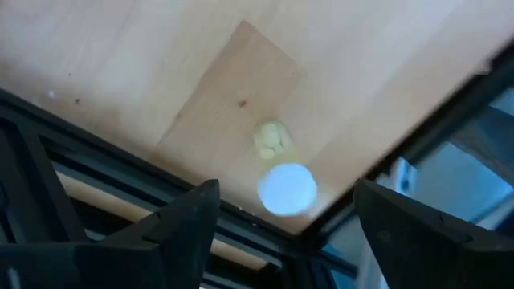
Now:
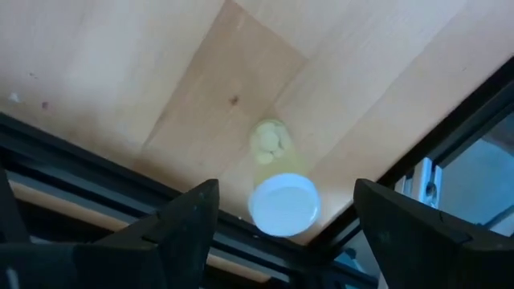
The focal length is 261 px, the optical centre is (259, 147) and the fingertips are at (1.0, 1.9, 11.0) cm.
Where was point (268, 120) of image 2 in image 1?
[271, 122]
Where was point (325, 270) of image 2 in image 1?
[314, 256]
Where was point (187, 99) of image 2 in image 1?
[201, 102]
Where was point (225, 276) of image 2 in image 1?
[228, 263]
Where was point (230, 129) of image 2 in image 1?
[237, 128]
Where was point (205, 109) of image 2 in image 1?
[216, 110]
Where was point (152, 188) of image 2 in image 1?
[167, 178]
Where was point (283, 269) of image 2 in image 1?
[277, 254]
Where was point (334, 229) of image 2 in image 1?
[322, 221]
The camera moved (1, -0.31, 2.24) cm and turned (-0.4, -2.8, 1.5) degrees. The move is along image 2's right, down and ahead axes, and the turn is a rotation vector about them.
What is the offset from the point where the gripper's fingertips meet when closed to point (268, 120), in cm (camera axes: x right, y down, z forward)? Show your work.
Match in image 1: (271, 122)
Lens distortion: small
With the camera's turn undone = (271, 122) rotated by (0.4, 2.8, -1.5) degrees = (283, 120)
Shift in x = 283 − 268 = 15 px
Pixels from centre = 283 − 259 = 24 px
Depth = (focal length × move right − pixels from centre × move ahead) / shift = (261 × 1 − 24 × 2.24) / 15 = (261 − 53.76) / 15 = 207.24 / 15 = 13.8 cm
Right of the camera = (x − centre x) × depth / focal length = (268 − 259) × 13.8 / 261 = 0.5 cm
Down from the camera = (y − centre y) × depth / focal length = (120 − 147) × 13.8 / 261 = -1.4 cm
From the fingertips = (right, down, depth) − fingertips = (0.5, -1.4, 13.8) − (1.0, 1.9, 11.0) = (-0.5, -3.3, 2.8) cm
Between the fingers? no
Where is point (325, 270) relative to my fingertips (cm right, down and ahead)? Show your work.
Match in image 1: (314, 256)
Lens distortion: small
With the camera's turn undone = (314, 256) rotated by (0.4, 2.8, -1.5) degrees = (330, 253)
Shift in y = 253 − 270 = -17 px
Pixels from centre = 253 − 147 = 106 px
Depth = (focal length × move down − pixels from centre × move ahead) / shift = (261 × (-0.31) − 106 × 2.24) / (-17) = (-80.91 − 237.44) / (-17) = -318.35 / (-17) = 18.7 cm
Right of the camera = (x − centre x) × depth / focal length = (325 − 259) × 18.7 / 261 = 4.7 cm
Down from the camera = (y − centre y) × depth / focal length = (270 − 147) × 18.7 / 261 = 8.8 cm
From the fingertips = (right, down, depth) − fingertips = (4.7, 8.8, 18.7) − (1.0, 1.9, 11.0) = (3.7, 6.9, 7.7) cm
Between the fingers? no
